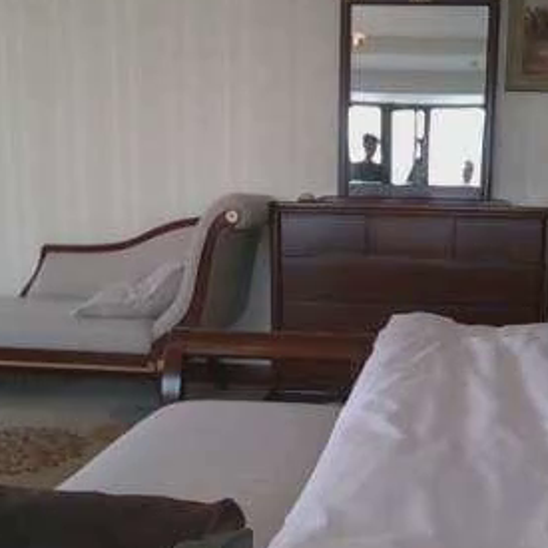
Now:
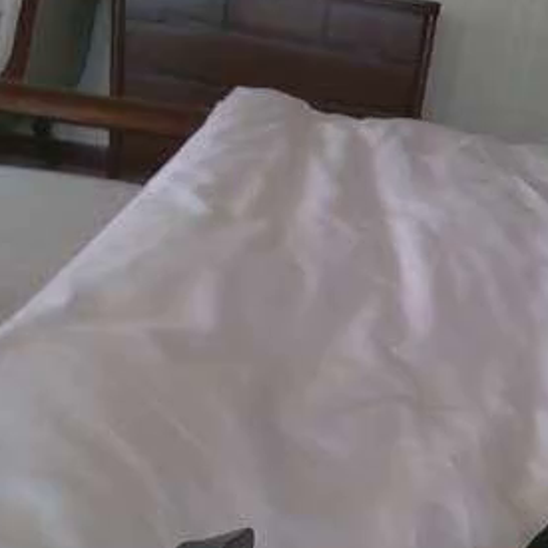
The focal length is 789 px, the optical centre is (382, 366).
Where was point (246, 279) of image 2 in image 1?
[445, 492]
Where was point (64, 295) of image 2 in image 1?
[322, 518]
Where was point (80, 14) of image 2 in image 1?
[245, 259]
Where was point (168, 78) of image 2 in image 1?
[320, 302]
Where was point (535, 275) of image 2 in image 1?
out of view
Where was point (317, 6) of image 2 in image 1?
[446, 226]
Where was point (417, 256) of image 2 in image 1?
out of view
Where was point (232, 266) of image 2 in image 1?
[432, 481]
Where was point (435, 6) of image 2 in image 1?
out of view
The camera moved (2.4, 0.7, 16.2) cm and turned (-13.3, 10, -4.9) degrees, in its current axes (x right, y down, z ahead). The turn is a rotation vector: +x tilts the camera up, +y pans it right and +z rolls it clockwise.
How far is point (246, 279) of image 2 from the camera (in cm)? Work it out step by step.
In image 1: (445, 492)
Lens distortion: small
With the camera's turn undone = (445, 492) rotated by (13.3, -10, 4.9) degrees = (303, 306)
Disparity in x = 303 - 246 = 57 px
Pixels from centre = 303 - 382 = -79 px
Depth = (focal length × move right - pixels from centre × move ahead) / disparity = (789 × 2.4 - (-79) × 16.2) / 57 = (1893.6 - (-1279.8)) / 57 = 3173.4 / 57 = 55.7 cm
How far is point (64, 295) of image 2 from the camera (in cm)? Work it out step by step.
In image 1: (322, 518)
Lens distortion: small
With the camera's turn undone = (322, 518) rotated by (13.3, -10, 4.9) degrees = (177, 323)
Disparity in x = 177 - 64 = 113 px
Pixels from centre = 177 - 382 = -205 px
Depth = (focal length × move right - pixels from centre × move ahead) / disparity = (789 × 2.4 - (-205) × 16.2) / 113 = (1893.6 - (-3321)) / 113 = 5214.6 / 113 = 46.1 cm
